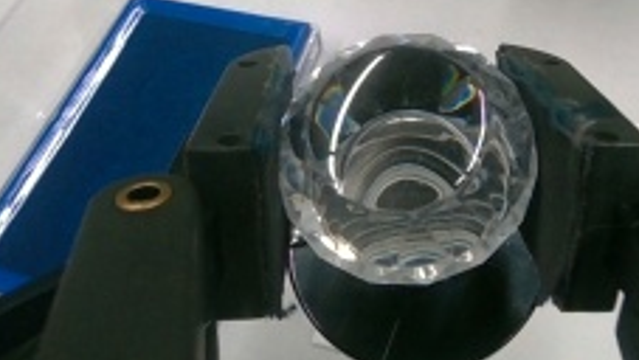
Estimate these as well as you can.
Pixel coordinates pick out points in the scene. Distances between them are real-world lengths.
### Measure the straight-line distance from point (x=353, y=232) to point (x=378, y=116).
About 1.7cm.

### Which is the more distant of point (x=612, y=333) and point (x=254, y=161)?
Point (x=612, y=333).

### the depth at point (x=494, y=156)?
About 8.6cm.

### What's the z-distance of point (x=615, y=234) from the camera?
About 8.0cm.

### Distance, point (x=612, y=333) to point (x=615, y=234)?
About 12.2cm.

